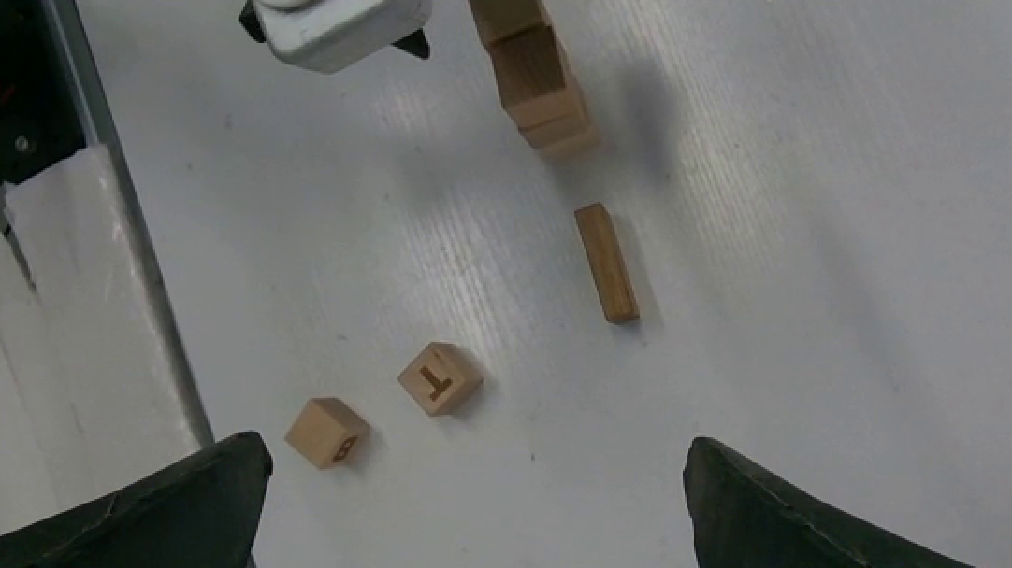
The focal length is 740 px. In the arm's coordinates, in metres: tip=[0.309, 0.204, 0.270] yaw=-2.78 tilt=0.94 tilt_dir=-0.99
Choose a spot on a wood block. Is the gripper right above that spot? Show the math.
Wood block: pixel (328, 430)
Spot straight below the gripper: (631, 408)
Error right in the picture ≈ -0.167 m
Error up in the picture ≈ -0.014 m
Picture right, in the arm's axes = (cos(yaw), sin(yaw)) = (cos(-2.78), sin(-2.78)) = (-0.935, -0.354)
Picture up, in the arm's axes = (-sin(yaw), cos(yaw)) = (0.354, -0.935)
Move = error right * picture right + error up * picture up = -0.167 * (-0.935, -0.354) + (-0.014) * (0.354, -0.935) = (0.151, 0.072) m
New position = tip + move = (0.309, 0.204) + (0.151, 0.072) = (0.460, 0.276) m
Distance to move = sqrt(0.151^2 + 0.072^2) = 0.167 m
Lined up (within 0.02 m)? 0.167 >= 0.02, so no
